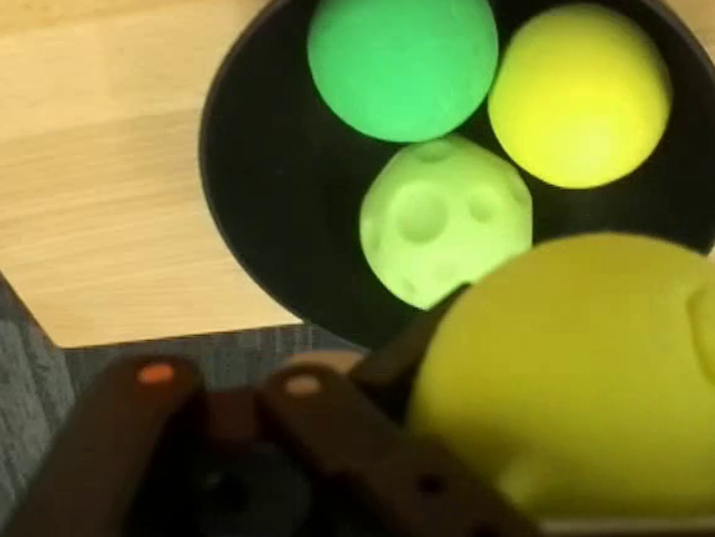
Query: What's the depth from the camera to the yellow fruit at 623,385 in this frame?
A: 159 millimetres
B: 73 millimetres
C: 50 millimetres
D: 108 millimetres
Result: D
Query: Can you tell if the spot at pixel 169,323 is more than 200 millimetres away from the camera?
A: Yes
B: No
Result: A
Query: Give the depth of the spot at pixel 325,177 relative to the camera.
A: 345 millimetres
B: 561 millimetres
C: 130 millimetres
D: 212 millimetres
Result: A
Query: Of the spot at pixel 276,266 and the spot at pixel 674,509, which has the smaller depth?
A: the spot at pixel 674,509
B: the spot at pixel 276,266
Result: A
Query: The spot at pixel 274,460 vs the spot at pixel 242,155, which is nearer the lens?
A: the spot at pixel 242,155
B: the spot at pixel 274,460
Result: B
